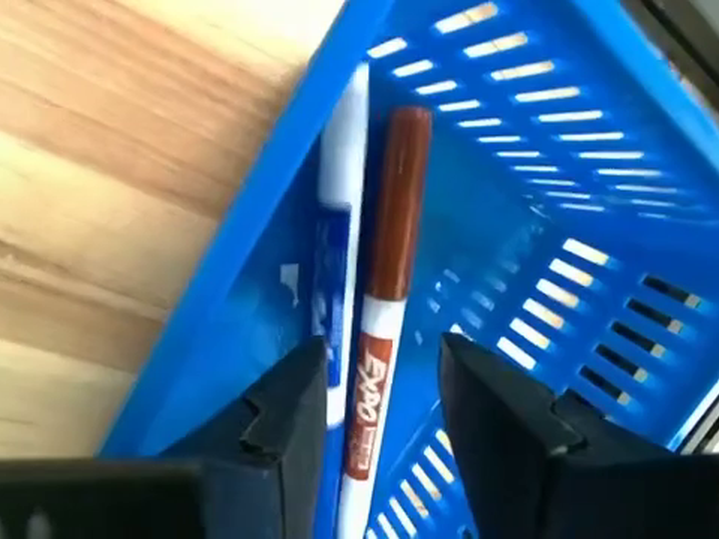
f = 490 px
The distance between the lens and the brown-capped marker @ 381,373 is 4.9 inches.
Along the camera's viewing axis, the blue marker @ 336,285 is 4.4 inches out.
Relative to the camera, pixel 18,413 sits at a depth of 4.3 inches.
Relative to the camera, pixel 21,219 sits at a depth of 3.8 inches.
